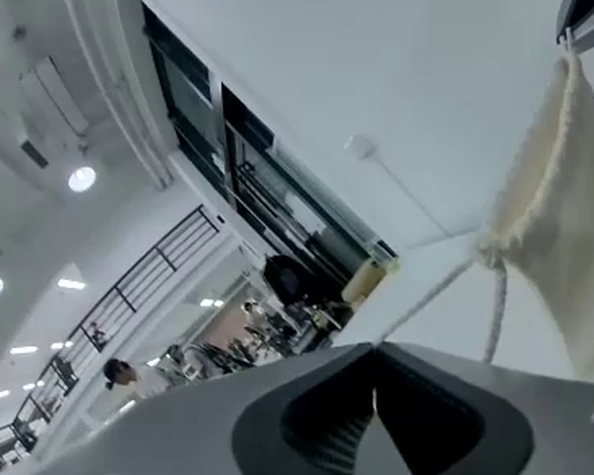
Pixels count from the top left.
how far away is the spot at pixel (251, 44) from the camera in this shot The camera is 1002 millimetres from the spot at pixel (251, 44).
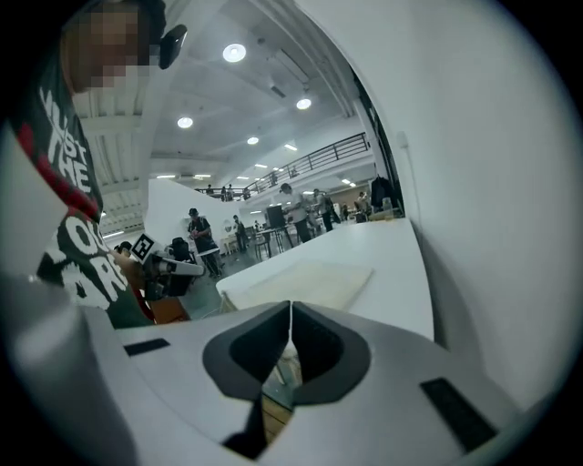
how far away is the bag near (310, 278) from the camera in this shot The camera is 432 millimetres from the bag near (310, 278).
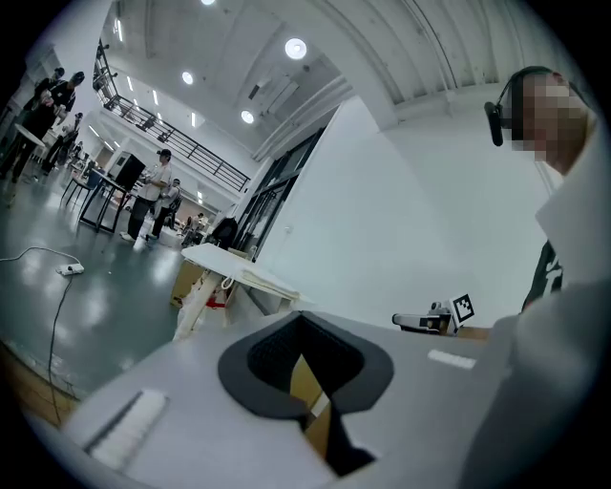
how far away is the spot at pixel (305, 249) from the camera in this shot The camera is 1248 millimetres from the spot at pixel (305, 249).
